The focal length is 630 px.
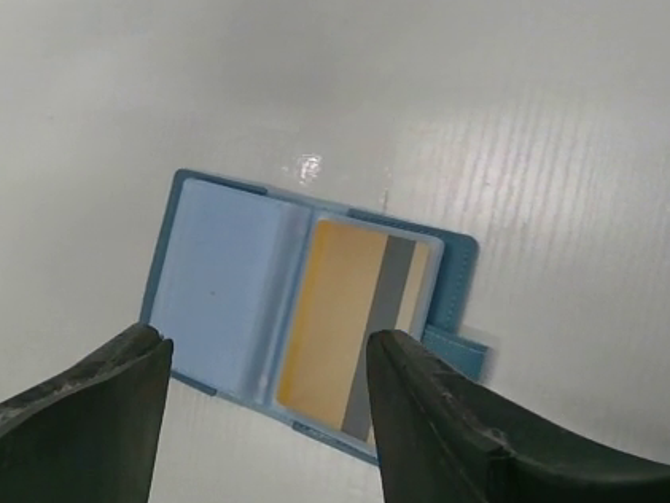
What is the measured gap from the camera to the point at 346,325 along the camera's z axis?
0.896 feet

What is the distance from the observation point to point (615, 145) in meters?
0.245

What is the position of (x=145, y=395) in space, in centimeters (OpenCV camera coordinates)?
(-3.7, 2.8, 11.8)

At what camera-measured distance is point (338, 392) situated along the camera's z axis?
27.2cm

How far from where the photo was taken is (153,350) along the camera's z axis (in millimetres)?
124

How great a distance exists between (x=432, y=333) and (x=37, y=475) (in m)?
0.207

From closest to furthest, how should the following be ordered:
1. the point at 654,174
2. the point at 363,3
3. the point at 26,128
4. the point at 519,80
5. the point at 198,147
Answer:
the point at 654,174 < the point at 519,80 < the point at 363,3 < the point at 198,147 < the point at 26,128

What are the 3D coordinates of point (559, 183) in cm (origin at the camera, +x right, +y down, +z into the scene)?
(8.7, -2.6, 25.2)

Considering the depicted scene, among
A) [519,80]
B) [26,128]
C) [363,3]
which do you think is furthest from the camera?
[26,128]

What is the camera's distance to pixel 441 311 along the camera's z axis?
0.864 ft

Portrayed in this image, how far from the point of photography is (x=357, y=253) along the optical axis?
27.3cm

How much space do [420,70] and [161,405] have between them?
19.4cm

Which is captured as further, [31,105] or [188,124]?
[31,105]

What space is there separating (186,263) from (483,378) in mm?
149

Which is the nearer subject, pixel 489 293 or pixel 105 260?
pixel 489 293

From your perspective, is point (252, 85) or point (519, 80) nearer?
point (519, 80)

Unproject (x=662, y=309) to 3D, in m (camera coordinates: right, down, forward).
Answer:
(0.118, 0.021, 0.235)

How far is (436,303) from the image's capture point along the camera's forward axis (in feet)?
0.868

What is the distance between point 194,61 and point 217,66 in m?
0.015

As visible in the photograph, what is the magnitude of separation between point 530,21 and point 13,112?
302 millimetres

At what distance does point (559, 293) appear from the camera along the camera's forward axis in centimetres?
24.9

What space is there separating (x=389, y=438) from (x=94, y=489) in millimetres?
56

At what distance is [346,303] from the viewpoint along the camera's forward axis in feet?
0.898
